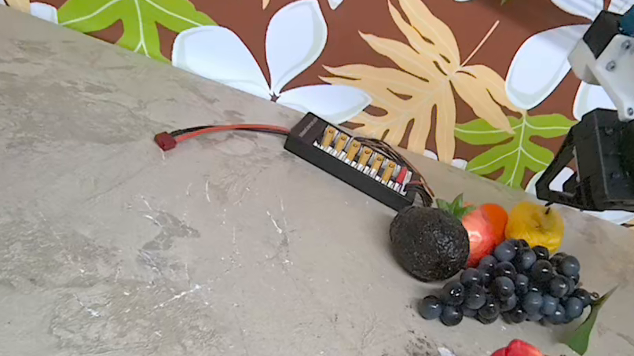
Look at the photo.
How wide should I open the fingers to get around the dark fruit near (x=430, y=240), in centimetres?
around 7cm
